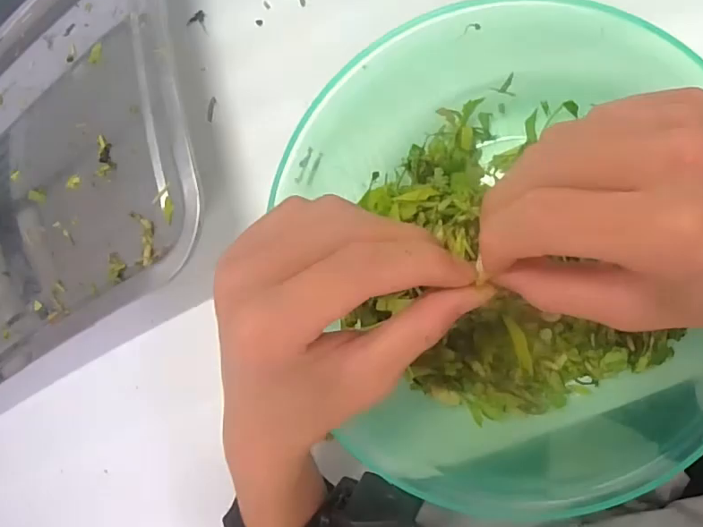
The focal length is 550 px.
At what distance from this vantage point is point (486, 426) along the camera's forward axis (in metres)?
0.274

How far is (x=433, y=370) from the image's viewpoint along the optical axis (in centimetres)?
28.1

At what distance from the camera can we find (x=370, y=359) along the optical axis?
19.5 cm

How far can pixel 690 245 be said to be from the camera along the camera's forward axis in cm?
12.5

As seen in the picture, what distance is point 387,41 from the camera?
0.770 feet

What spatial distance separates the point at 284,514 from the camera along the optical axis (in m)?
0.243

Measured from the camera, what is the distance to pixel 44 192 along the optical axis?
407 millimetres

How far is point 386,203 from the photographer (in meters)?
0.280

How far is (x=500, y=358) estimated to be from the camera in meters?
0.279
